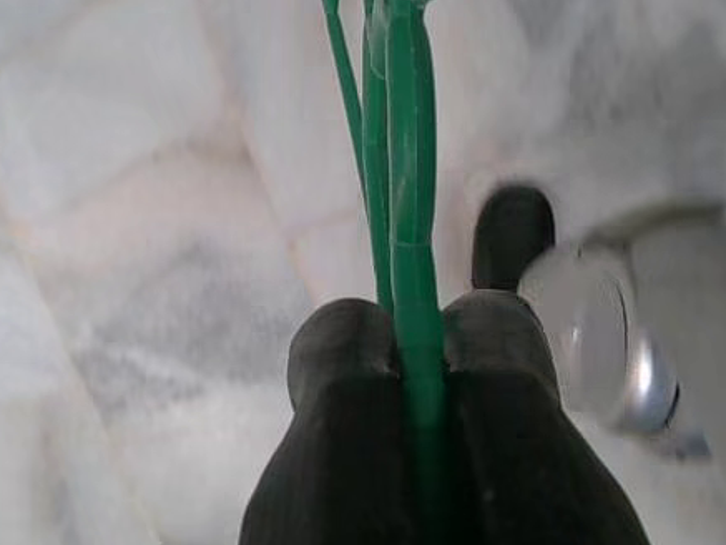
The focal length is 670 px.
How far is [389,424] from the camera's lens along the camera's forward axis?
0.066 metres

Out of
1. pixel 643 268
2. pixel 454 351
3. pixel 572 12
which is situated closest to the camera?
pixel 454 351

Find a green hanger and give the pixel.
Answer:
(407, 155)

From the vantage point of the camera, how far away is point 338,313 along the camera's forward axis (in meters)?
0.087

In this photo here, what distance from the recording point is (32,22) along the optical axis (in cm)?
60.5

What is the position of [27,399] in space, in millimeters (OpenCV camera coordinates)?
(-331, 126, 647)

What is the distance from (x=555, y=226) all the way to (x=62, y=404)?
0.496 metres

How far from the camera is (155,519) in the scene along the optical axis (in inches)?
25.43

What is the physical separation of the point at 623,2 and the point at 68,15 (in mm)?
480

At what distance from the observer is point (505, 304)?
9.1cm

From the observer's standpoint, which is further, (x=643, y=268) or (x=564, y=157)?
(x=564, y=157)

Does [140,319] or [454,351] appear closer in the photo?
[454,351]

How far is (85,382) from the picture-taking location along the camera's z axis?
0.640 m

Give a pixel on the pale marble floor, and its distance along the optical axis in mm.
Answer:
(44, 240), 635 mm

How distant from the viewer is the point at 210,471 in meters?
0.635

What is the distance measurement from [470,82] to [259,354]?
0.309m

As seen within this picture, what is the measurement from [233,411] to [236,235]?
0.552 feet

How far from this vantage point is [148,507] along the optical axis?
646mm

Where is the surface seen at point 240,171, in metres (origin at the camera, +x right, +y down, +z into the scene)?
(-0.111, -0.090, 0.606)
